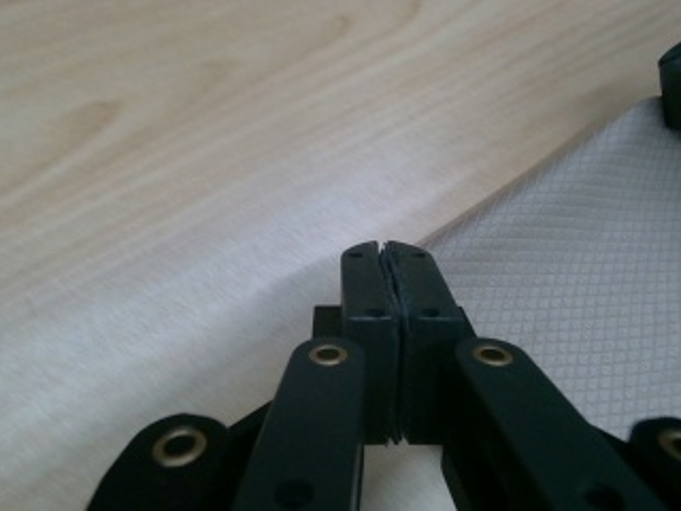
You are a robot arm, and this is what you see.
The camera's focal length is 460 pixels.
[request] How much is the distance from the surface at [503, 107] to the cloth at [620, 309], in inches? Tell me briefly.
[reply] Around 3.1 in.
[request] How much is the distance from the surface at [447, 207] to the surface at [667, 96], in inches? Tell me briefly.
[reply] Around 2.8 in.
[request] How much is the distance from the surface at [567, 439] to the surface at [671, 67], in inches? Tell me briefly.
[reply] Around 4.9 in.
